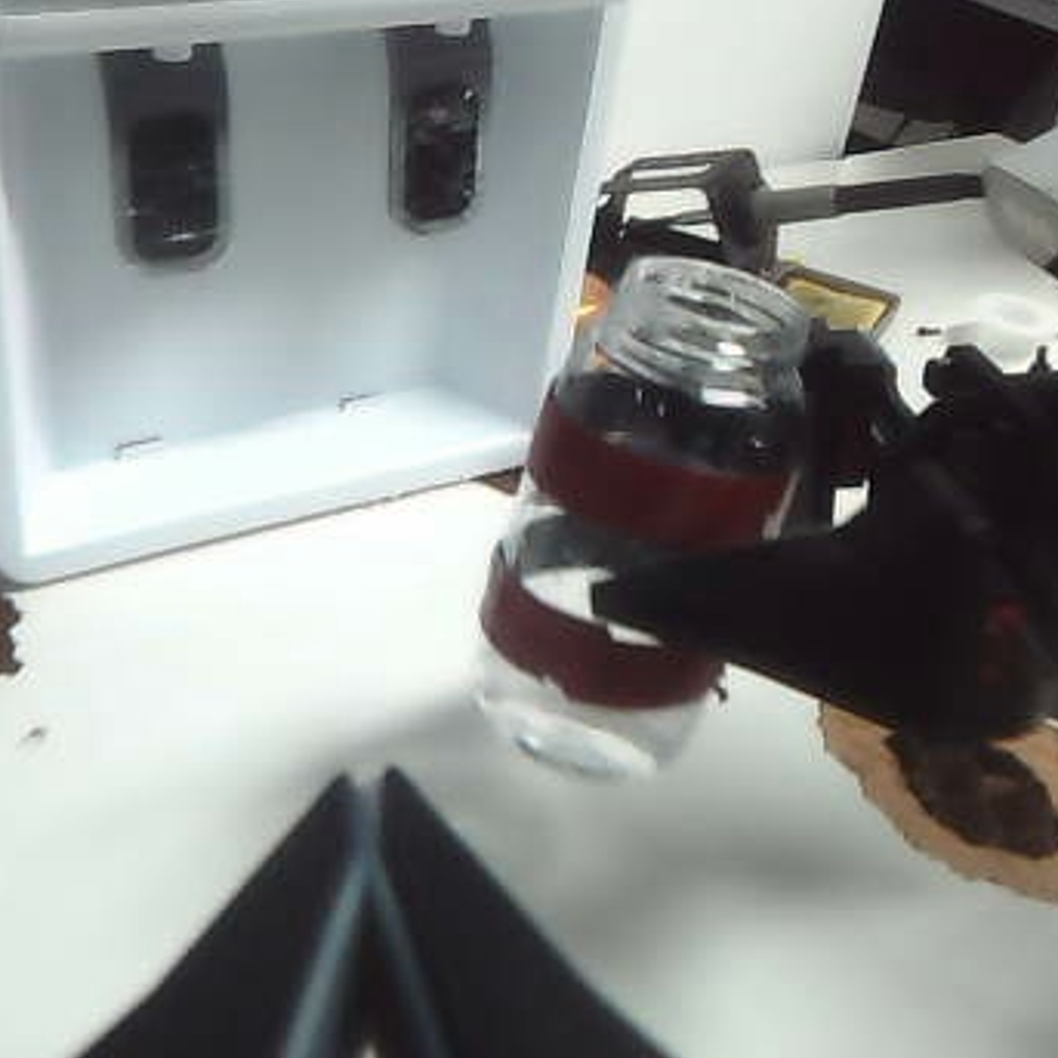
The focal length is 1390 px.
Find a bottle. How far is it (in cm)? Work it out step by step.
Location: (667, 433)
Endpoints: (561, 765), (727, 268)
Size in the image = sqrt((727 - 561)^2 + (765 - 268)^2) = 524 px
True size ≈ 12.9 cm
Distance from the camera = focal length * true size / size in the image = 1390 * 12.9 / 524 = 34.2 cm
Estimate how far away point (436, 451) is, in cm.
60.7
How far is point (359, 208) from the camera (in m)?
0.563
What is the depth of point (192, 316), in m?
0.562
